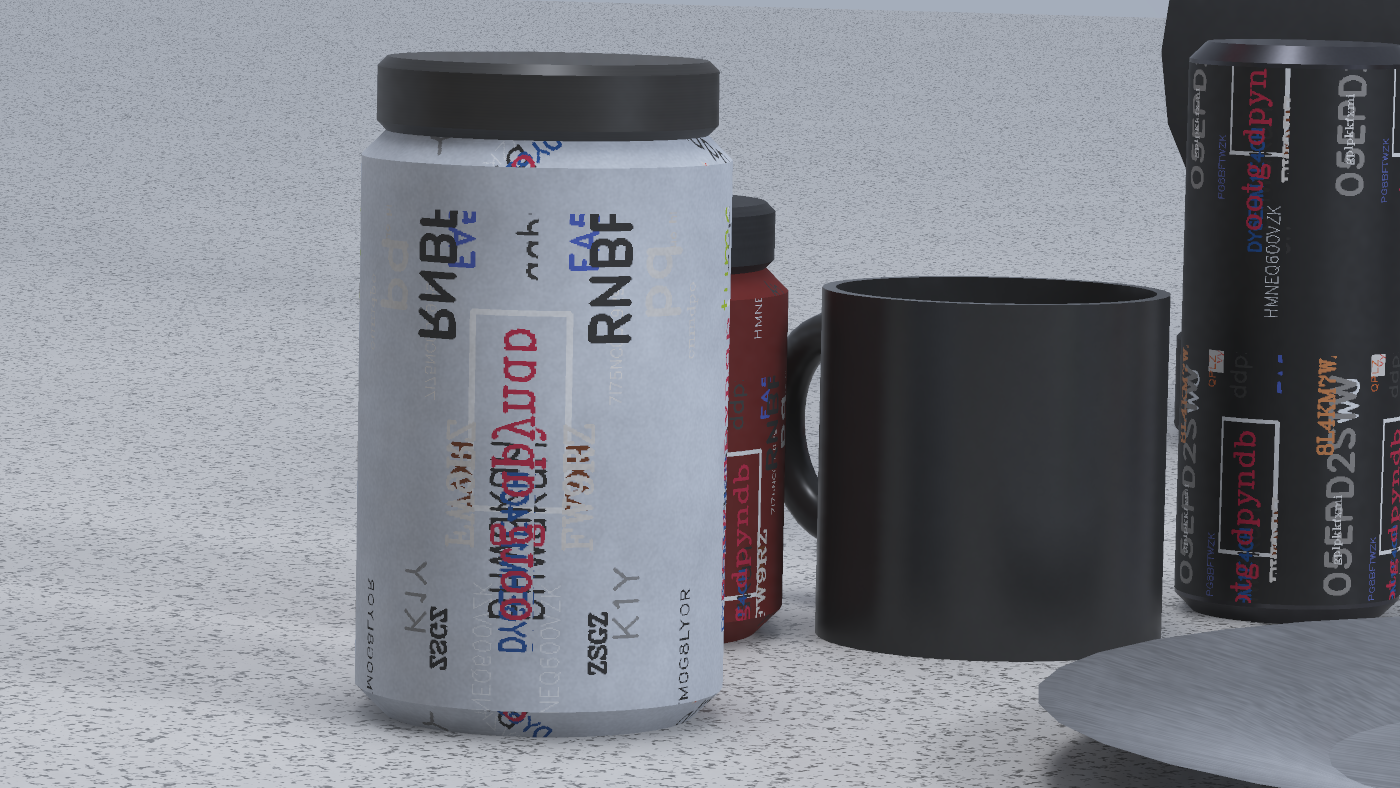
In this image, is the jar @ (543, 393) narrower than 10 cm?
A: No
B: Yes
B: Yes
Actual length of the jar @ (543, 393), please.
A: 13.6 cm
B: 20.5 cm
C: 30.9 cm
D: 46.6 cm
A: 13.6 cm
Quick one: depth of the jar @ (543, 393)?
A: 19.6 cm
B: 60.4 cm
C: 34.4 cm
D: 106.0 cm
D: 106.0 cm
